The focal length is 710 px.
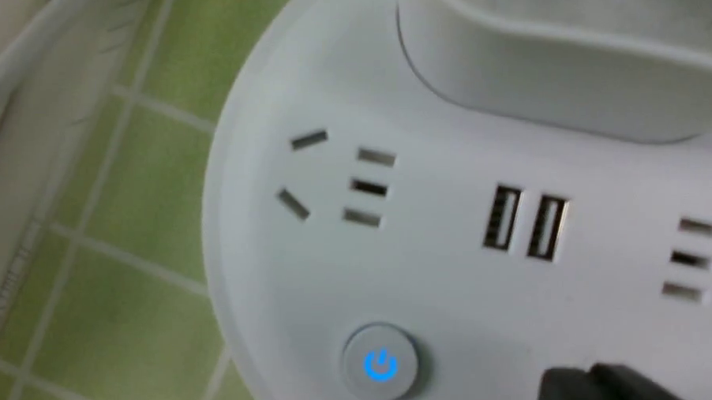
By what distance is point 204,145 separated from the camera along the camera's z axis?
0.18m

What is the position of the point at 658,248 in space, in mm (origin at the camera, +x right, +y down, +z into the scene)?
(59, 10, 143)

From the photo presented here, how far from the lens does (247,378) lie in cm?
15.1

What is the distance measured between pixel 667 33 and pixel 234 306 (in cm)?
10.3

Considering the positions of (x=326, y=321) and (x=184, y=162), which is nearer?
(x=326, y=321)

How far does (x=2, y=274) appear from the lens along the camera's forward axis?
18.1cm

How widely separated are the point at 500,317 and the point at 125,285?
0.317 ft

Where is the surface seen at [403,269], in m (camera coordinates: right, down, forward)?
(0.010, 0.014, 0.147)

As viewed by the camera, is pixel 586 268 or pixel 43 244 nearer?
pixel 586 268

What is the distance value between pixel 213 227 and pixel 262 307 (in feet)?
0.07

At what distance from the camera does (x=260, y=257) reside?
14.9 cm

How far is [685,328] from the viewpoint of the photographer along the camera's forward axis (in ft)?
0.47

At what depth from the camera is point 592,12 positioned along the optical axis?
5.83 inches

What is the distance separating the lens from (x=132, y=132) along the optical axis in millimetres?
184

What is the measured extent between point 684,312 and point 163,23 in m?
0.14

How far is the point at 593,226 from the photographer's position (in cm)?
14.4

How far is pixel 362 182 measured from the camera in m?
0.15

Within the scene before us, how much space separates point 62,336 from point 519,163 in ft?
0.41

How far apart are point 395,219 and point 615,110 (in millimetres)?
46

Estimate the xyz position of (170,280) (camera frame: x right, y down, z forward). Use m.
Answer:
(-0.048, 0.021, 0.182)
